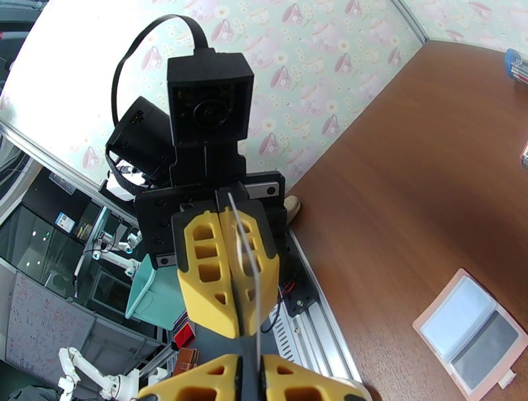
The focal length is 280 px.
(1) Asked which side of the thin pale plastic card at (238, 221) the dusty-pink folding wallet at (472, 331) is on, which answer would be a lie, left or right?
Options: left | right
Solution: left
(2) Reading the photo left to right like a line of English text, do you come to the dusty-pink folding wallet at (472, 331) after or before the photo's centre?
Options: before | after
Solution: after
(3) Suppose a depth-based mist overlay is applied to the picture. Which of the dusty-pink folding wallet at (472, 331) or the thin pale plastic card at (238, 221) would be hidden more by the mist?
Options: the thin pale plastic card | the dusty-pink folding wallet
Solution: the dusty-pink folding wallet
